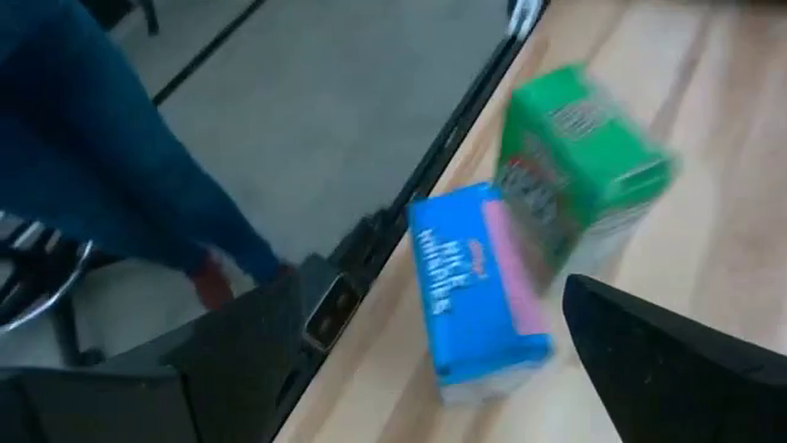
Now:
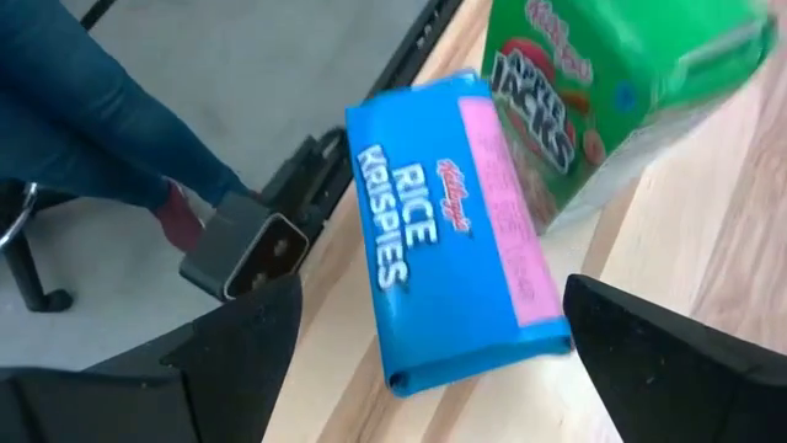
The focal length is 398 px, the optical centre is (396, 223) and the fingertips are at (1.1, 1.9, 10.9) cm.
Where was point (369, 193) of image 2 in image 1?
[425, 258]
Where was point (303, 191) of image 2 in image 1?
[356, 259]
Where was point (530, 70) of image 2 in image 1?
[528, 177]
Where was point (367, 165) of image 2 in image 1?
[423, 241]
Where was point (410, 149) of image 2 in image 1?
[451, 231]
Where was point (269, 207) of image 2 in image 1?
[337, 268]
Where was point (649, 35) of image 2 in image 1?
[596, 163]
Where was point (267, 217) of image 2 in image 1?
[336, 275]
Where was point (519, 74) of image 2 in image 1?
[521, 179]
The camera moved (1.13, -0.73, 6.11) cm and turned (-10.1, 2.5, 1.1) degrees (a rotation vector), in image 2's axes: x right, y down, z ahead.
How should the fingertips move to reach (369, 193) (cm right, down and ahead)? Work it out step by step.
In image 1: (425, 258)
Lens distortion: small
Corrected for the turn = (425, 258) rotated by (10.1, -2.5, -1.1) degrees = (408, 187)
Disparity in x = 408 − 369 = 39 px
Pixels from centre = 408 − 396 = 12 px
Depth = (focal length × move right − pixels from centre × move ahead) ÷ disparity = (398 × 1.13 − 12 × 6.11) ÷ 39 = (449.74 − 73.32) ÷ 39 = 376.42 ÷ 39 = 9.7 cm
Right of the camera = (x − centre x) × depth ÷ focal length = (369 − 396) × 9.7 ÷ 398 = -0.7 cm
Down from the camera = (y − centre y) × depth ÷ focal length = (193 − 223) × 9.7 ÷ 398 = -0.7 cm
Offset = (right, down, depth) − fingertips = (-0.7, -0.7, 9.7) − (1.1, 1.9, 10.9) = (-1.8, -2.6, -1.2) cm
Between the fingers? no
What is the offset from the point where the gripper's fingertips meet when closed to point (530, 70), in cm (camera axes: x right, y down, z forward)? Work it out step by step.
In image 1: (528, 177)
Lens distortion: small
Corrected for the turn = (528, 177) rotated by (10.1, -2.5, -1.1) degrees = (512, 102)
Disparity in y = 102 − 70 = 32 px
Pixels from centre = 102 − 223 = -121 px
Depth = (focal length × move down − pixels from centre × move ahead) ÷ disparity = (398 × (-0.73) − (-121) × 6.11) ÷ 32 = (-290.54 − (-739.31)) ÷ 32 = 448.77 ÷ 32 = 14.0 cm
Right of the camera = (x − centre x) × depth ÷ focal length = (530 − 396) × 14.0 ÷ 398 = 4.7 cm
Down from the camera = (y − centre y) × depth ÷ focal length = (70 − 223) × 14.0 ÷ 398 = -5.4 cm
Offset = (right, down, depth) − fingertips = (4.7, -5.4, 14.0) − (1.1, 1.9, 10.9) = (3.6, -7.3, 3.1) cm
Between the fingers? no
